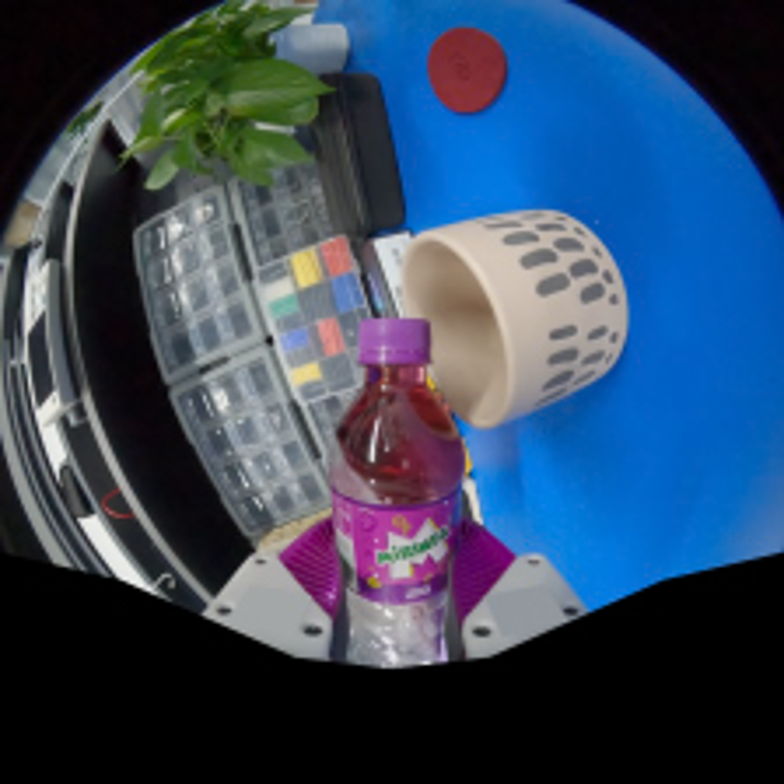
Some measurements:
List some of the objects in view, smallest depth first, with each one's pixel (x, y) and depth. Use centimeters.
black plastic case: [355, 152], 23.7 cm
clear plastic organizer box: [313, 302], 36.5 cm
clear plastic organizer box: [201, 309], 36.9 cm
clear plastic organizer box: [274, 222], 37.9 cm
clear plastic organizer box: [239, 418], 41.2 cm

